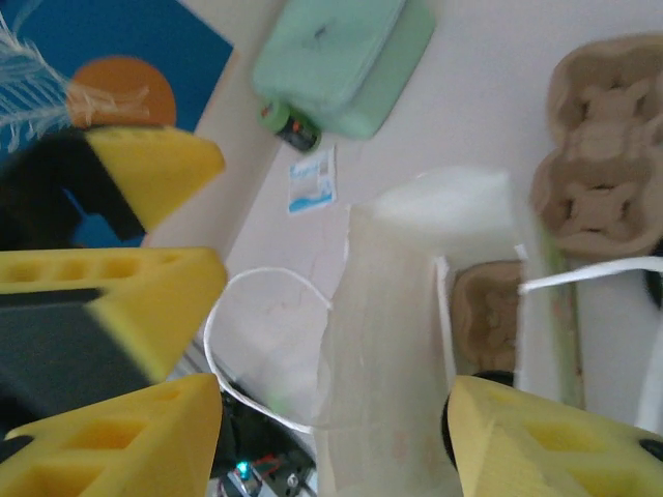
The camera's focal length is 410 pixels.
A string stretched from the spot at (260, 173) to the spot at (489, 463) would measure 74.6 centimetres.
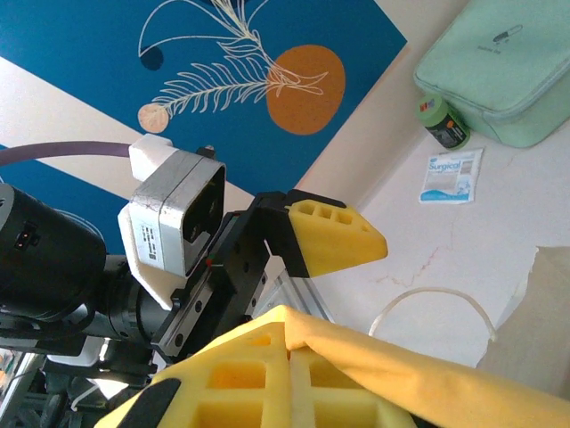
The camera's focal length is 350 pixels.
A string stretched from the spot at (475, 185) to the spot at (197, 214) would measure 55.5 centimetres.
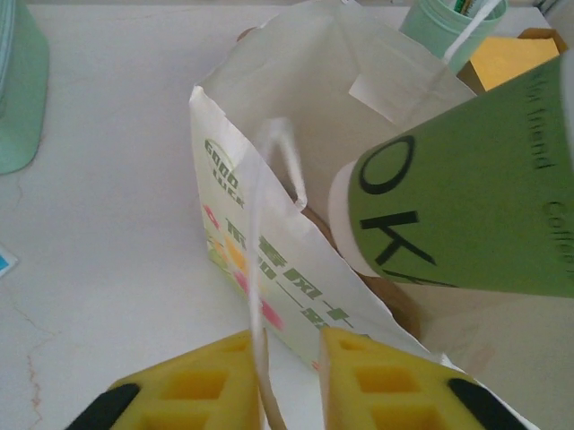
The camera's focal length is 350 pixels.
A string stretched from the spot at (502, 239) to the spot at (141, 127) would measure 43.1 centimetres.
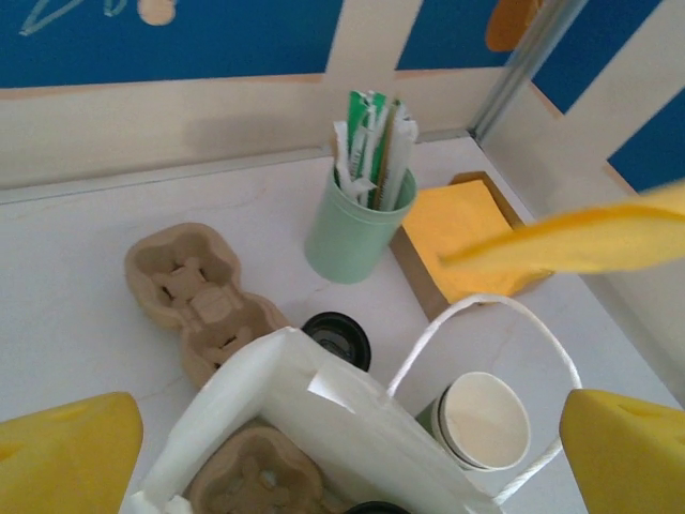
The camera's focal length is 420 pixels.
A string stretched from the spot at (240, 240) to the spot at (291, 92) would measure 23.6 centimetres.
